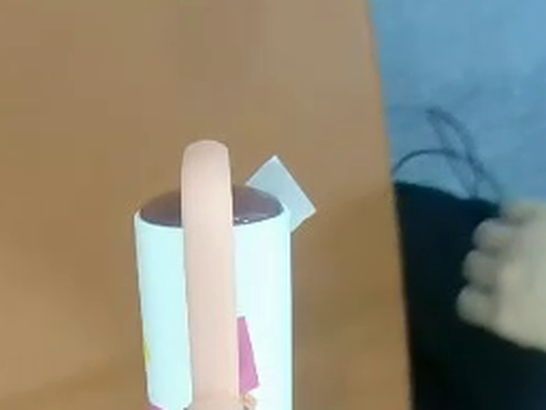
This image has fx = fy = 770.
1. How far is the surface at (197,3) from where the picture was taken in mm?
375mm
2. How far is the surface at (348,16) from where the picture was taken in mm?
410mm
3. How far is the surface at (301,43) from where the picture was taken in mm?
401mm
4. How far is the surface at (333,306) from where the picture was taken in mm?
429mm
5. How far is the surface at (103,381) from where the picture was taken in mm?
380mm
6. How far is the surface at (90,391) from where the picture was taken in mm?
378mm
